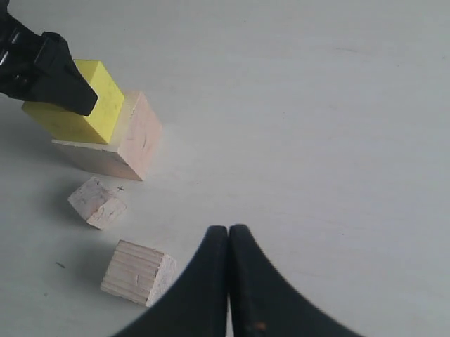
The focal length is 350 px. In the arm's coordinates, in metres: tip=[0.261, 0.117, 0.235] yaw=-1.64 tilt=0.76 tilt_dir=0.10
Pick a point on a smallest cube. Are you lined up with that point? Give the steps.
Smallest cube: pixel (95, 203)
Going straight down, the gripper lands at: (259, 283)
Error right in the image ~ -0.173 m
Error up in the image ~ 0.080 m
Image right, in the arm's axes = (cos(yaw), sin(yaw)) = (cos(-1.64), sin(-1.64)) = (-0.069, -0.998)
Image up, in the arm's axes = (-sin(yaw), cos(yaw)) = (0.998, -0.069)
Move = error right * image right + error up * image up = -0.173 * (-0.069, -0.998) + 0.080 * (0.998, -0.069) = (0.092, 0.167) m
New position = tip + move = (0.261, 0.117) + (0.092, 0.167) = (0.353, 0.284) m
Length of the move = sqrt(0.092**2 + 0.167**2) = 0.191 m
Lined up (within 0.02 m)? 0.191 >= 0.02, so no
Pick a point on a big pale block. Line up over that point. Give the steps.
Big pale block: pixel (125, 158)
Going straight down, the gripper lands at: (259, 283)
Error right in the image ~ -0.138 m
Error up in the image ~ 0.124 m
Image right, in the arm's axes = (cos(yaw), sin(yaw)) = (cos(-1.64), sin(-1.64)) = (-0.069, -0.998)
Image up, in the arm's axes = (-sin(yaw), cos(yaw)) = (0.998, -0.069)
Move = error right * image right + error up * image up = -0.138 * (-0.069, -0.998) + 0.124 * (0.998, -0.069) = (0.133, 0.129) m
New position = tip + move = (0.261, 0.117) + (0.133, 0.129) = (0.394, 0.246) m
Length of the move = sqrt(0.133**2 + 0.129**2) = 0.185 m
Lined up already (within 0.02 m)? 0.185 >= 0.02, so no
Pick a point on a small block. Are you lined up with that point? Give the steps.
Small block: pixel (138, 282)
Going straight down, the gripper lands at: (259, 283)
Error right in the image ~ -0.111 m
Error up in the image ~ -0.002 m
Image right, in the arm's axes = (cos(yaw), sin(yaw)) = (cos(-1.64), sin(-1.64)) = (-0.069, -0.998)
Image up, in the arm's axes = (-sin(yaw), cos(yaw)) = (0.998, -0.069)
Move = error right * image right + error up * image up = -0.111 * (-0.069, -0.998) + (-0.002) * (0.998, -0.069) = (0.006, 0.111) m
New position = tip + move = (0.261, 0.117) + (0.006, 0.111) = (0.267, 0.228) m
Length of the move = sqrt(0.006**2 + 0.111**2) = 0.111 m
Lined up (within 0.02 m)? 0.111 >= 0.02, so no
